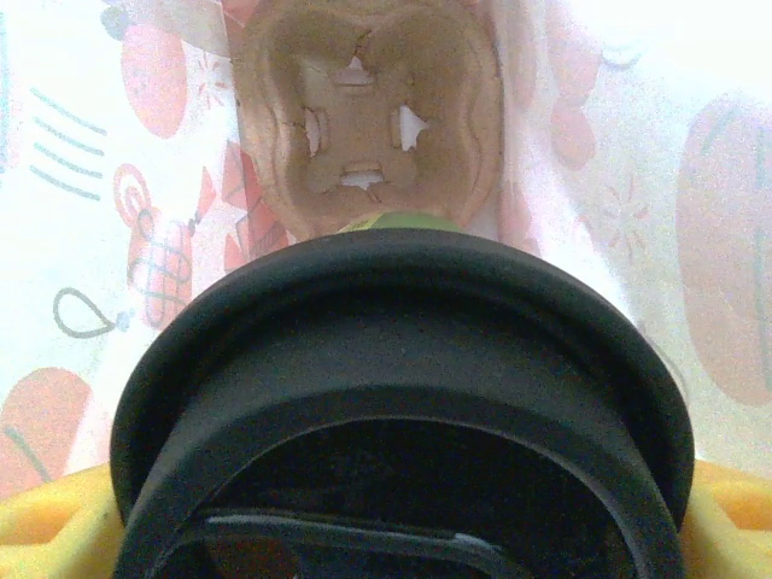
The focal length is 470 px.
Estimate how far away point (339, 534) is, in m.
0.06
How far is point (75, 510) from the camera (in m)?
0.07
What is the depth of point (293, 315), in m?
0.06
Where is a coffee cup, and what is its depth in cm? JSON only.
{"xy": [398, 362], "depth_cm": 5.3}
